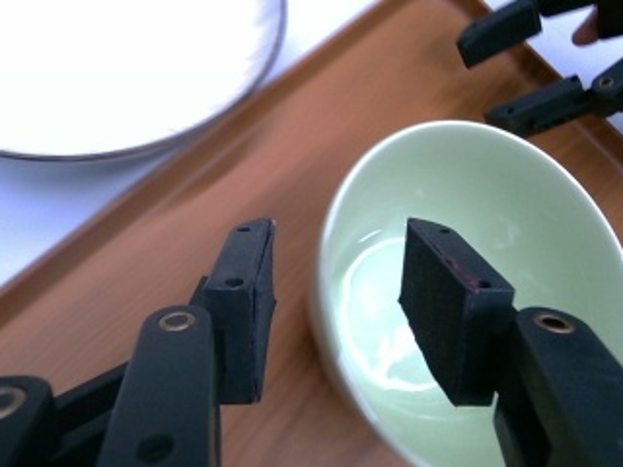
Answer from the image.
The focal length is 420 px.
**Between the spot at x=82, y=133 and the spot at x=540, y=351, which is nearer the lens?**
the spot at x=540, y=351

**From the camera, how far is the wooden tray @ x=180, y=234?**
about 20.6 centimeters

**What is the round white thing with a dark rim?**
It looks like a white plate.

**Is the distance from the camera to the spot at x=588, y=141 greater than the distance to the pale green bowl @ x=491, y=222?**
yes

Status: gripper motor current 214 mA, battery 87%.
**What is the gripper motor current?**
214 mA

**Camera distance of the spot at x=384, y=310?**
about 22.6 centimeters

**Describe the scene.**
A pale green bowl sits on a brown wooden tray, with a dark-rimmed white plate beside the tray on a white surface. Black gripper jaws straddle the bowl's rim, and another black gripper is partly visible at the top right.

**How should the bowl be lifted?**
Grip the rim gently and keep it level.

